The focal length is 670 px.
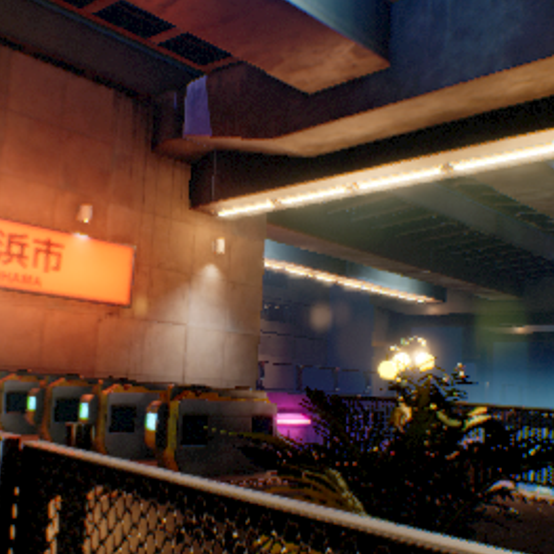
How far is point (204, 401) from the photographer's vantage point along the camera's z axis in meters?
9.26

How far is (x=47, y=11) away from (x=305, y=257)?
22.5m

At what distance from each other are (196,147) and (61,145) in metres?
3.85

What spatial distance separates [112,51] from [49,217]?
5063 millimetres

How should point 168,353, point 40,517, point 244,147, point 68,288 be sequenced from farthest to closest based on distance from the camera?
point 168,353
point 244,147
point 68,288
point 40,517

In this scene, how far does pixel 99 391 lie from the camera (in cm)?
1026

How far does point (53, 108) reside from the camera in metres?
16.5

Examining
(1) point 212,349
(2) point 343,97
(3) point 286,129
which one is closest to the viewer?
(2) point 343,97

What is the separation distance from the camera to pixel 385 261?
34.0 metres

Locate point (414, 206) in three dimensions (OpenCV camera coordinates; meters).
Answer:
(5.89, -2.99, 30.53)

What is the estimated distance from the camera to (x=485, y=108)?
44.0ft

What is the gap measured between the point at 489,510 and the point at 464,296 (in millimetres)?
39959

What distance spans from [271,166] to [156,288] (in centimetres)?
461

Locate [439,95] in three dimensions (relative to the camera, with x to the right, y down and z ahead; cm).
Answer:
(292, -330, 1290)

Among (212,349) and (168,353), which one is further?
(212,349)

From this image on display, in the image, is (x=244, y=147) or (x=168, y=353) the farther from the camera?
(x=168, y=353)

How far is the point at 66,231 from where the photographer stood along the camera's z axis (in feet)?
53.4

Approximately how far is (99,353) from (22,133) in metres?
5.76

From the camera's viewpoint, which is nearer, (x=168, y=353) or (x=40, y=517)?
(x=40, y=517)

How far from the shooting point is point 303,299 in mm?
61579

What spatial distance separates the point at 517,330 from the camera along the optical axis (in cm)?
5854

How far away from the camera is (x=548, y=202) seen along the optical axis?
22568 millimetres

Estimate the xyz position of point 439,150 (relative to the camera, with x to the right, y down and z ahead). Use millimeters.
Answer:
(3224, -2532, 14190)
